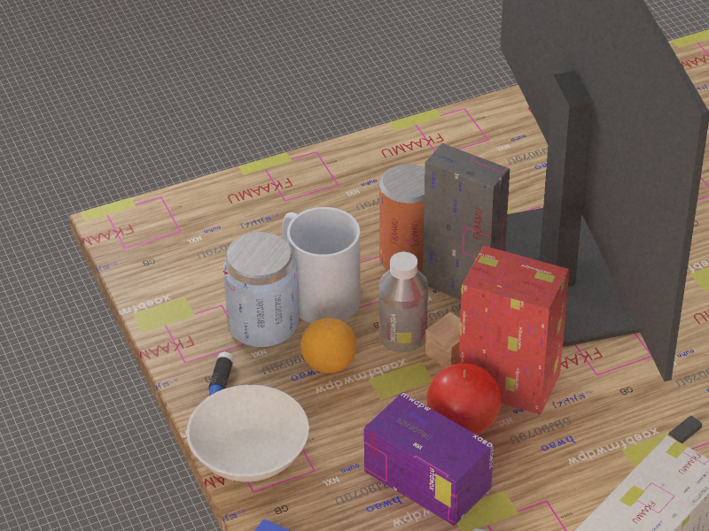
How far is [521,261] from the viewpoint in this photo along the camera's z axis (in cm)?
214.2

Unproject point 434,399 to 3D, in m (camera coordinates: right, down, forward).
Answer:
(0.085, 0.141, 2.147)

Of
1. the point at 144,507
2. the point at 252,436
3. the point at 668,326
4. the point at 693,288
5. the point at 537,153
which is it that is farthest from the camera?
the point at 144,507

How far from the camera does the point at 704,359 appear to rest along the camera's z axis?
7.415ft

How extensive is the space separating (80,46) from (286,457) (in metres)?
1.704

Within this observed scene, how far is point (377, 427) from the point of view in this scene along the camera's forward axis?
2.098 metres

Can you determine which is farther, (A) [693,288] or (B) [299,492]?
(A) [693,288]

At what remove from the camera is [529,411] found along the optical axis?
7.233 feet

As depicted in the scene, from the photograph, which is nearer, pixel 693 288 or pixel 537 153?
pixel 693 288

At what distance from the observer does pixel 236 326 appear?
226.5 cm

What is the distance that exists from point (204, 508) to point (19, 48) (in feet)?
3.749

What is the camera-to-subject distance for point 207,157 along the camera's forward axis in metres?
3.458

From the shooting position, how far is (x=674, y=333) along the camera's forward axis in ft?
6.658

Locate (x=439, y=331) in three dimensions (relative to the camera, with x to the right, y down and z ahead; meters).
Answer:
(0.093, 0.073, 2.241)

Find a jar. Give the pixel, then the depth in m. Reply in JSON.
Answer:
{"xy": [261, 289], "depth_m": 2.213}

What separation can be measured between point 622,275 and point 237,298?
419mm

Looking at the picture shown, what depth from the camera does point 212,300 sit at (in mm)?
2335

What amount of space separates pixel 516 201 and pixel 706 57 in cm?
38.2

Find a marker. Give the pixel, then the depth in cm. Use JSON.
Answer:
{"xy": [221, 373], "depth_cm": 222.8}
